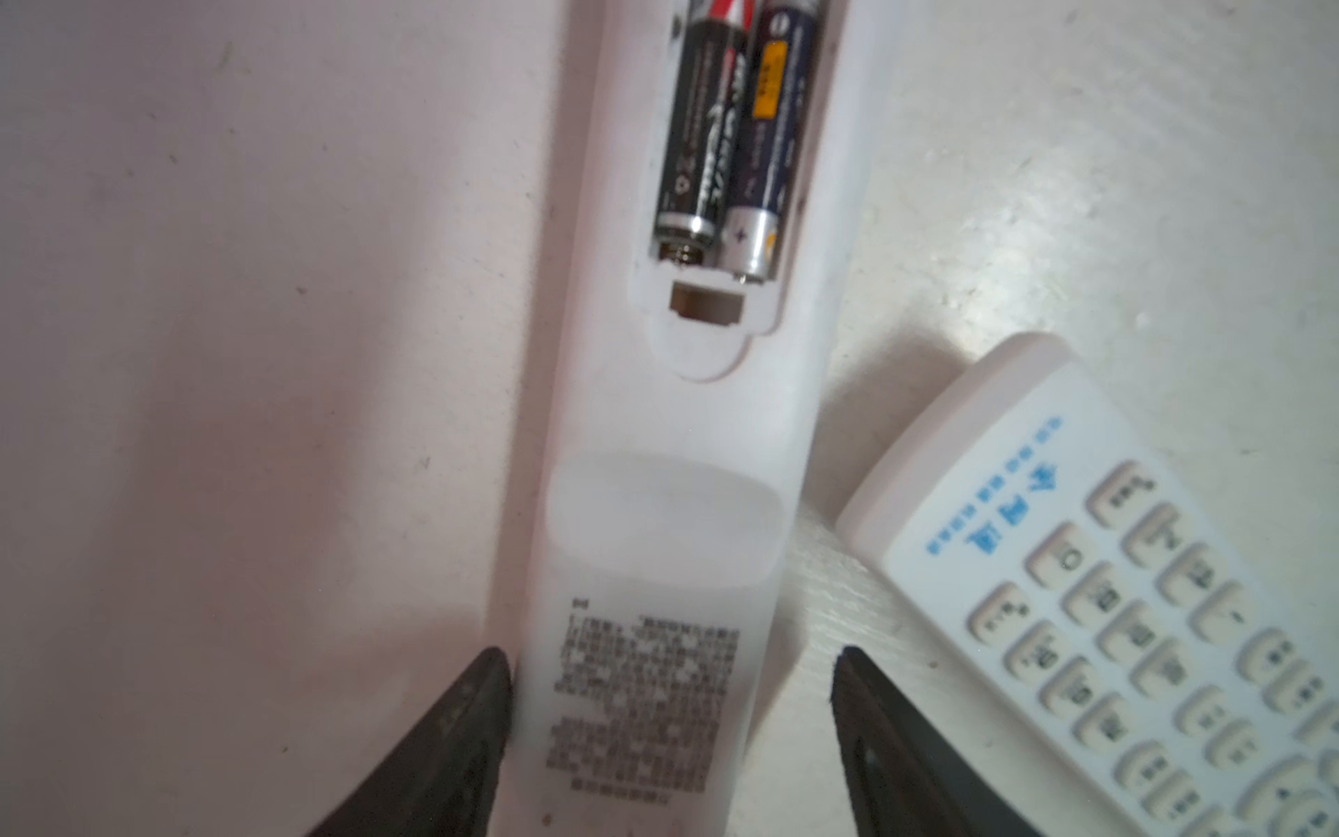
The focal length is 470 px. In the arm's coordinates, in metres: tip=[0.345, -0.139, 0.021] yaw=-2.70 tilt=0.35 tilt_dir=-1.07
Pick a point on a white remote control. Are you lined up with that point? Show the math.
White remote control: pixel (1020, 513)
Going straight down, the gripper lands at: (669, 682)
Error right in the image ≈ 0.061 m
Error up in the image ≈ 0.035 m
Image right, in the arm's axes = (cos(yaw), sin(yaw)) = (cos(-2.70), sin(-2.70)) = (-0.904, -0.427)
Image up, in the arm's axes = (-sin(yaw), cos(yaw)) = (0.427, -0.904)
Move = error right · image right + error up · image up = 0.061 · (-0.904, -0.427) + 0.035 · (0.427, -0.904) = (-0.040, -0.058) m
Target = tip + move = (0.345, -0.139) + (-0.040, -0.058) = (0.305, -0.197) m
Length of the move = √((-0.040)² + (-0.058)²) = 0.070 m
Lined up (within 0.02 m)? 0.070 ≥ 0.02, so no
